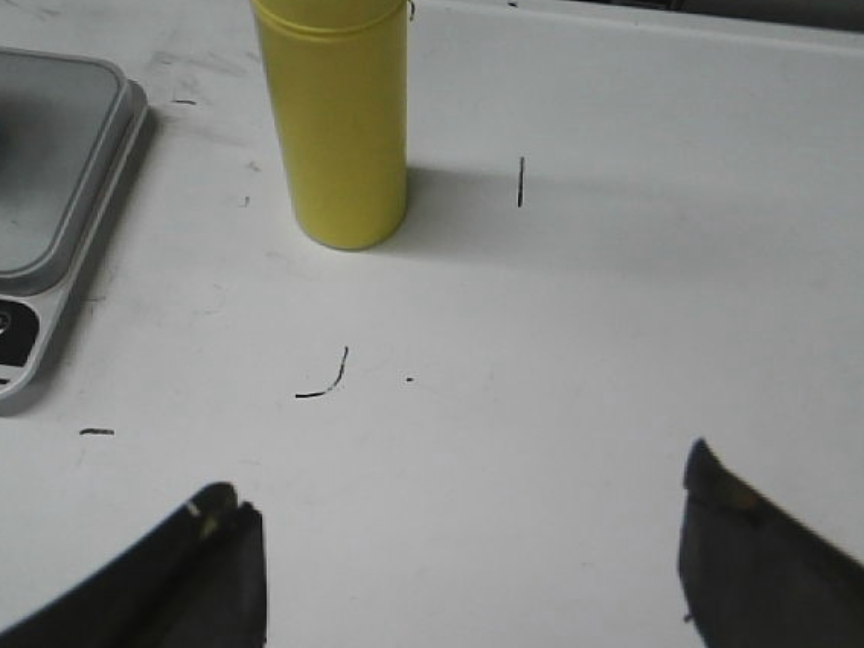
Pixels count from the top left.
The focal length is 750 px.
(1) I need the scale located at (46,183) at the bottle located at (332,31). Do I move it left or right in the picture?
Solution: Right.
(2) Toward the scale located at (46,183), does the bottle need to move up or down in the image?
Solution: Down.
